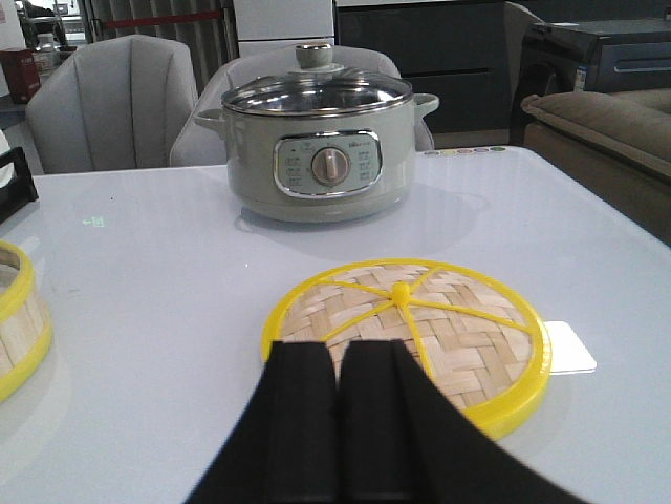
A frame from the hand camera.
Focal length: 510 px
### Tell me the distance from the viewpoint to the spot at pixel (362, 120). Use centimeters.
56.0 centimetres

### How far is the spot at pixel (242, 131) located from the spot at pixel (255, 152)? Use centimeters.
2.8 centimetres

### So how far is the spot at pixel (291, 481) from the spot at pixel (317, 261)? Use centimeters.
47.3 centimetres

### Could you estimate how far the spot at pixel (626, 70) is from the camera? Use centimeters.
168.1 centimetres

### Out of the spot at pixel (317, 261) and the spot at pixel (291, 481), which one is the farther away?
the spot at pixel (317, 261)

